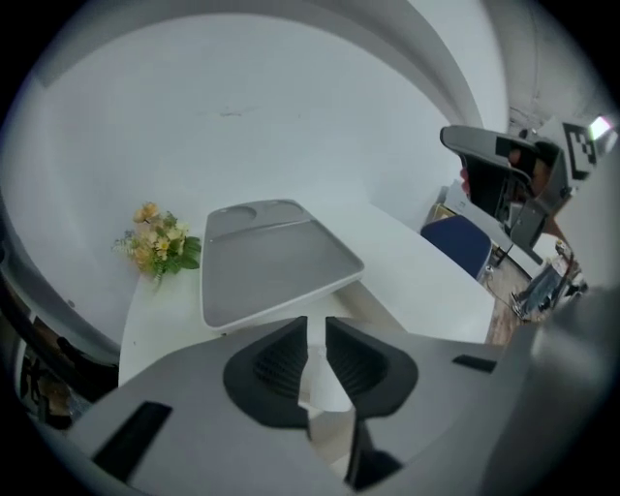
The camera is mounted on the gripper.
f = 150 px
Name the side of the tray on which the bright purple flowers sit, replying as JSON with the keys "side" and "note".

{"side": "left", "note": "The flowers are yellow and cream, not bright purple."}

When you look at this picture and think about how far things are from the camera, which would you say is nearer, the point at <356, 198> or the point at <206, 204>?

The point at <206, 204>

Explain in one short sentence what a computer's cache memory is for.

Cache memory keeps frequently used data close to the processor so that it can be reached quickly.

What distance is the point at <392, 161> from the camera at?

551 mm

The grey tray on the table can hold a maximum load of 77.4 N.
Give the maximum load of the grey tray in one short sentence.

The grey tray can hold a maximum load of 77.4 N.

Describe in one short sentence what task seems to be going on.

A robot with grippers seems to be about to handle something at a table, perhaps the tray, though the exact task isn't clear.

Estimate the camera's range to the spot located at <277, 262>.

188 mm

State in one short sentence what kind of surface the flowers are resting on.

The flowers are resting on a smooth white tabletop.

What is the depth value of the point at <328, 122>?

355 mm

